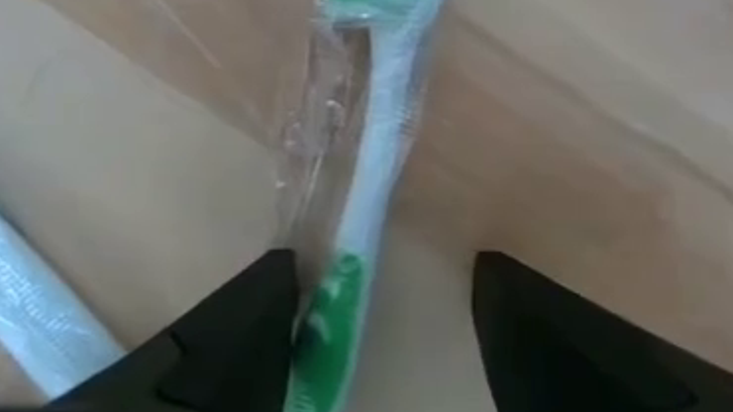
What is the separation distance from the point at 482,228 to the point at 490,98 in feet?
0.064

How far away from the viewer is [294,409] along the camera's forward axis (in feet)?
0.318

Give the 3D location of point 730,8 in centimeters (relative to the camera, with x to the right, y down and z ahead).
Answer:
(5.3, -2.9, 9.5)

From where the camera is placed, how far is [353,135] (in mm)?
93

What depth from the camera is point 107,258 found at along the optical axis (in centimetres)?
9.3

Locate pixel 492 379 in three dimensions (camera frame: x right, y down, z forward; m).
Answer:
(0.019, 0.026, 0.100)

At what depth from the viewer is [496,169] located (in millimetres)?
97

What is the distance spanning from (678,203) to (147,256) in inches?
3.15

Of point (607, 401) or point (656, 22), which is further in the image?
point (656, 22)

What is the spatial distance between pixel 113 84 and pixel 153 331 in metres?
0.037

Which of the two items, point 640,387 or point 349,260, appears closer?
point 640,387

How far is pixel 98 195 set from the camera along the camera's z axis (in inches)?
3.59

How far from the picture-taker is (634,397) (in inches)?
2.52

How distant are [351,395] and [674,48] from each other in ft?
0.233

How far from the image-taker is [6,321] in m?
0.088

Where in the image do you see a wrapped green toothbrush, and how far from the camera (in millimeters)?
(365, 185), 93 millimeters

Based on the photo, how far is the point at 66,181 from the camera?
90 mm
